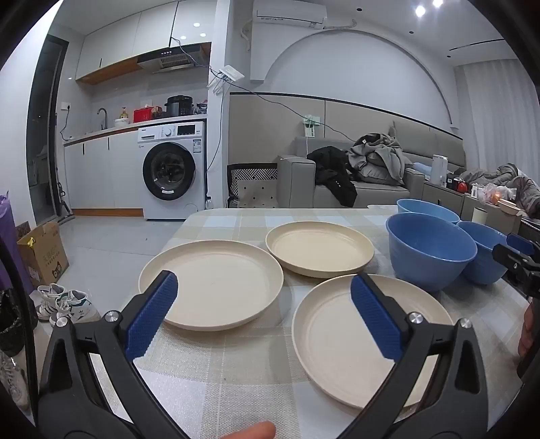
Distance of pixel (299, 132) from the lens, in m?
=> Somewhere near 2.349 metres.
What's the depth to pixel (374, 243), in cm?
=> 48.0 centimetres or so.
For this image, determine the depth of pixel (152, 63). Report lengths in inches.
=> Somewhere near 66.9 inches.
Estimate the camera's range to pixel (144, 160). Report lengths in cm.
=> Somewhere near 179.7 centimetres.
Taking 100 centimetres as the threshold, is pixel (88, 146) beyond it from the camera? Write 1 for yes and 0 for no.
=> 1
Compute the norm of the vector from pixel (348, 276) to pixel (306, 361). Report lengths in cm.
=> About 16.4 centimetres, straight-line.
